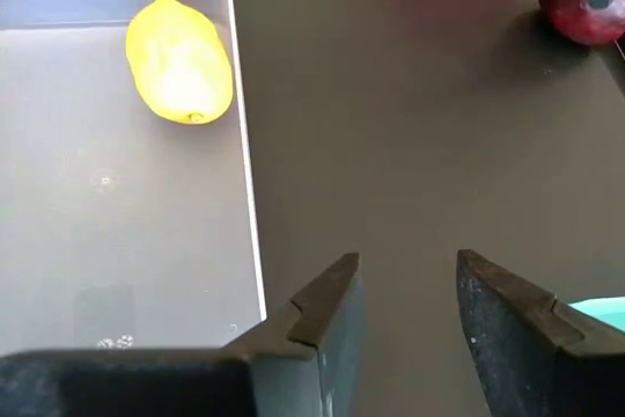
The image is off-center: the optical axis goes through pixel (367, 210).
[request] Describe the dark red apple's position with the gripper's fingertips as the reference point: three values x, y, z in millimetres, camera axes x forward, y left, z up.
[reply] [184, -166, 165]
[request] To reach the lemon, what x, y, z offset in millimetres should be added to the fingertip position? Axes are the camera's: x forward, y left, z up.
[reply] [95, 115, 104]
